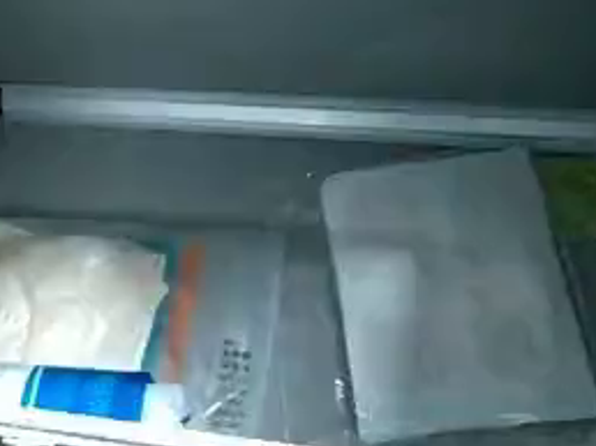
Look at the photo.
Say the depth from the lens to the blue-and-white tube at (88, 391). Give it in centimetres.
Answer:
I'd say 24 cm.
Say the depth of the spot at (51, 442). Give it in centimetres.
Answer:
I'd say 15 cm.
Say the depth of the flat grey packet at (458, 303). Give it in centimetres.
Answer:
I'd say 27 cm.
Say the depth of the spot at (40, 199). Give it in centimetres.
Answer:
I'd say 31 cm.
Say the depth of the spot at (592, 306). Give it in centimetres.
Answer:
I'd say 28 cm.
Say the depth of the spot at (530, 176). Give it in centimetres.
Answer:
I'd say 29 cm.
